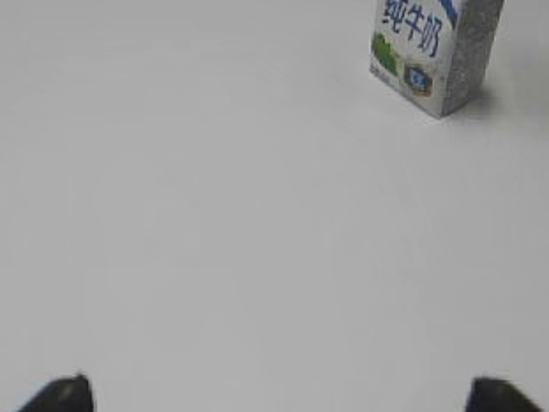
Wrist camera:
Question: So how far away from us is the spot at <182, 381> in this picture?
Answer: 0.401m

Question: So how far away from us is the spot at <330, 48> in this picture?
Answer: 0.571m

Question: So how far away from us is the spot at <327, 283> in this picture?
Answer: 0.439m

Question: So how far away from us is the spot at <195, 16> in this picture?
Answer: 0.596m

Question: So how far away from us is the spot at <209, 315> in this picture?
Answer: 0.426m

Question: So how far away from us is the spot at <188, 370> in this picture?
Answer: 0.404m

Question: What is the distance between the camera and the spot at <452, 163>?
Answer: 0.498m

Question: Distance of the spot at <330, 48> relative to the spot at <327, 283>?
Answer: 0.195m

